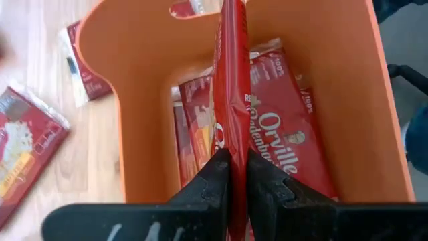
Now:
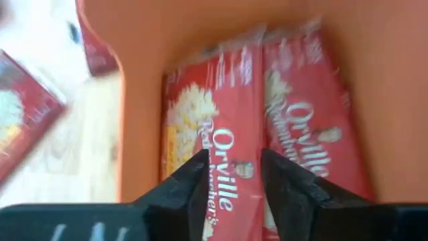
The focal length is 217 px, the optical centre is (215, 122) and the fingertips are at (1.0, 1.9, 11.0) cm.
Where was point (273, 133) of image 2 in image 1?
[252, 139]
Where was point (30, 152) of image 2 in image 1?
[41, 176]
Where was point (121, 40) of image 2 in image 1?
[113, 71]
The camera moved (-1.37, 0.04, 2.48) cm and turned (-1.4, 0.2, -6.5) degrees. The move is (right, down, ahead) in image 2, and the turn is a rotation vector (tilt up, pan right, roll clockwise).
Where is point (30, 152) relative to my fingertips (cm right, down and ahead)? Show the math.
In image 1: (41, 176)
Lens distortion: small
Corrected for the turn = (41, 176) rotated by (1.4, -0.2, 6.5) degrees = (36, 151)
Parallax in x = 36 − 30 = 6 px, too small to triangulate
Depth by eye ≈ 24.6 cm
Right of the camera ≈ -21.3 cm
Down from the camera ≈ 3.5 cm
Offset = (right, down, depth) − fingertips = (-21.3, 3.5, 24.6) − (1.0, 1.9, 11.0) = (-22.3, 1.6, 13.6) cm
Would closing now pinch that exact spot? no
